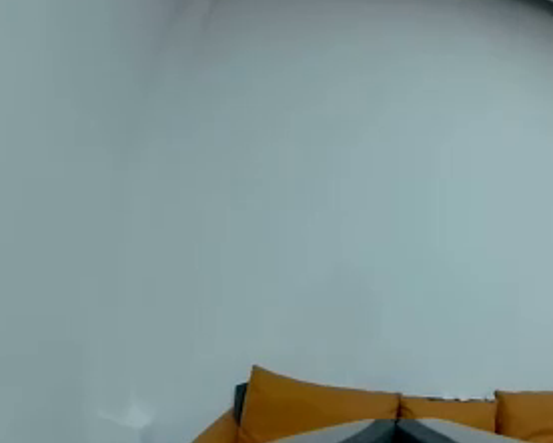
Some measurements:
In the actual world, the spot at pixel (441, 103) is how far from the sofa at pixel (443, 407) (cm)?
About 123.0 cm

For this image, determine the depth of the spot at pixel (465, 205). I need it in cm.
About 104.1 cm

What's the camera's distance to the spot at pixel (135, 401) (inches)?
About 48.6 in

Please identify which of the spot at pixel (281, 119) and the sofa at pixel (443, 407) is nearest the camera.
The sofa at pixel (443, 407)

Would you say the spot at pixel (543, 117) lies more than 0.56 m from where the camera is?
Yes

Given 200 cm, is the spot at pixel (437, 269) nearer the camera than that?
Yes

